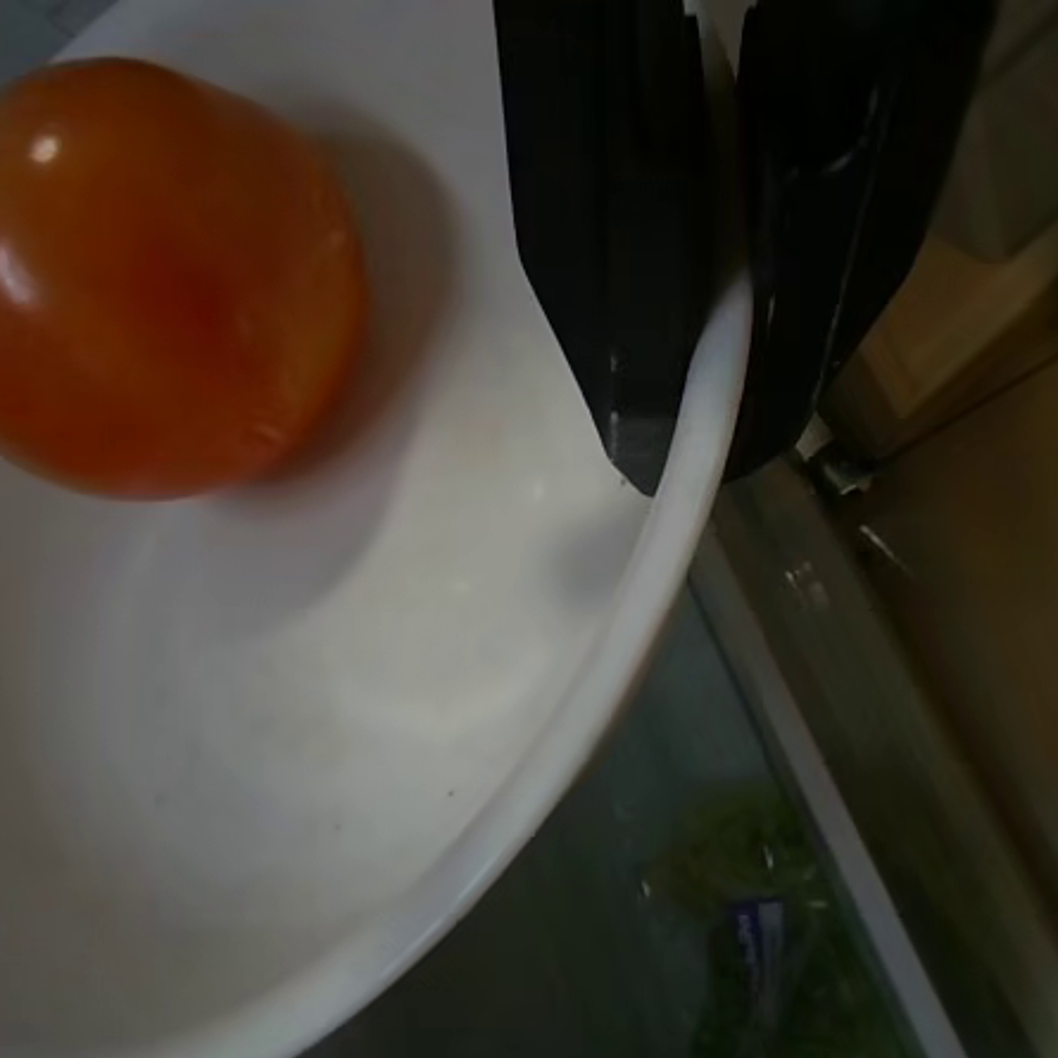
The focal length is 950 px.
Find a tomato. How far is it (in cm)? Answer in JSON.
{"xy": [115, 274], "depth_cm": 11.1}
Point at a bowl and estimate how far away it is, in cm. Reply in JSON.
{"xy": [276, 788], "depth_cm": 13.8}
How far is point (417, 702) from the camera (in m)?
0.134
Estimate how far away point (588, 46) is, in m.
0.061
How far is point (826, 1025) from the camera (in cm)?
49.3
